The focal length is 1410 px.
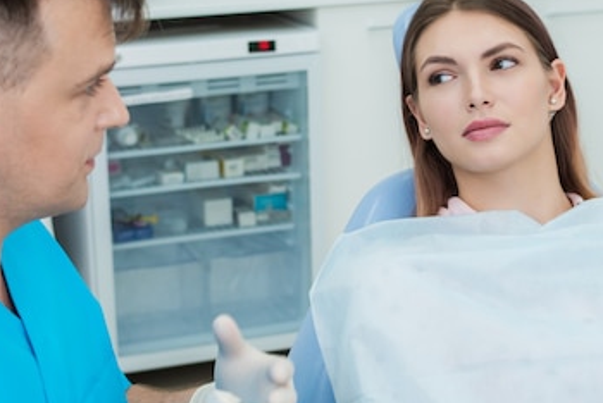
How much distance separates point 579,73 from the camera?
375cm

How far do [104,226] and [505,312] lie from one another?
1.75m

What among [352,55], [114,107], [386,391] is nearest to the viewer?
[114,107]

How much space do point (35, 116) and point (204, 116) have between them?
2.27m

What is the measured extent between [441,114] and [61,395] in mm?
839

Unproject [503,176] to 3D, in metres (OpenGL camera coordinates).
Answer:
(0.30, 0.04, -2.11)

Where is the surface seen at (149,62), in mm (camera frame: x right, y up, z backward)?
(-364, 331, -3362)

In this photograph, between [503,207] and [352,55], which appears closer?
[503,207]

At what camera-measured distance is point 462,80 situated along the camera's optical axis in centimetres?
209

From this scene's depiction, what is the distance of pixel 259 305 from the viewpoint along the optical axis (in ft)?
12.5

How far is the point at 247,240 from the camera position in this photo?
380 cm

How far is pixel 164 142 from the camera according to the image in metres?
3.55

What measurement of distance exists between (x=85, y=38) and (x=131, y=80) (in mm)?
2018

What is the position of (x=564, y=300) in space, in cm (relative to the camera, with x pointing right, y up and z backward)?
(35, -13, -191)

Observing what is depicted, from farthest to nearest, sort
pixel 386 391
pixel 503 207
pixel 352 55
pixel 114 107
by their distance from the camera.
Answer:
pixel 352 55 > pixel 503 207 > pixel 386 391 > pixel 114 107

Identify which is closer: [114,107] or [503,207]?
[114,107]

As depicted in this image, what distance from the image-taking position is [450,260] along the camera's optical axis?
1.92 meters

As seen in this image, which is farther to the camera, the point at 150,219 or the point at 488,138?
the point at 150,219

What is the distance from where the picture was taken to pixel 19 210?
1410mm

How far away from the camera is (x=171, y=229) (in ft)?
12.0

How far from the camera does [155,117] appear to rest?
361 centimetres

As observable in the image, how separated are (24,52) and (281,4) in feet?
7.21

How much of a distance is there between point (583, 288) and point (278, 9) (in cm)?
173
